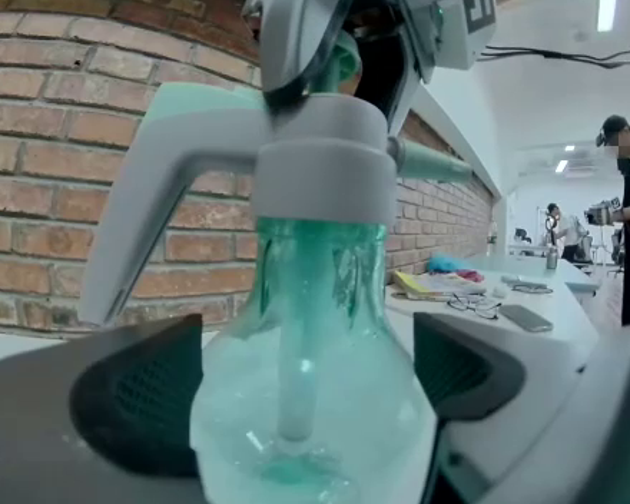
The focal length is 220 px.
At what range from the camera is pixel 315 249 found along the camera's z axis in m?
0.07

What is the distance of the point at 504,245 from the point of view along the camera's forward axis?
223.0 centimetres

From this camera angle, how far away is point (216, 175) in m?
0.34

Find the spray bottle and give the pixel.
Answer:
(294,448)

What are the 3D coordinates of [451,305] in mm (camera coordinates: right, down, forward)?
(359, 152, 524)

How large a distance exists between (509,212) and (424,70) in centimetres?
315.7

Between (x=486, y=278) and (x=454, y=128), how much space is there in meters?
0.68

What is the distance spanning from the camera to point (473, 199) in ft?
5.04

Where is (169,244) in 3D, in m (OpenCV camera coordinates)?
(-0.234, -0.006, 0.313)

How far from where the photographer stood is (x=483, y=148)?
1.16 m

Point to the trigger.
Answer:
[151,205]

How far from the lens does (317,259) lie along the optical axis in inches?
2.82

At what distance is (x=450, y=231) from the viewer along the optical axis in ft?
3.81

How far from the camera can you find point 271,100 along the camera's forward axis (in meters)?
0.07

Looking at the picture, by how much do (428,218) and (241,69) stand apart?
928mm

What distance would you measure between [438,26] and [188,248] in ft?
1.36

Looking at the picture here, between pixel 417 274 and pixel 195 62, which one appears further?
pixel 417 274

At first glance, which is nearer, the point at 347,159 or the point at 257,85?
the point at 347,159
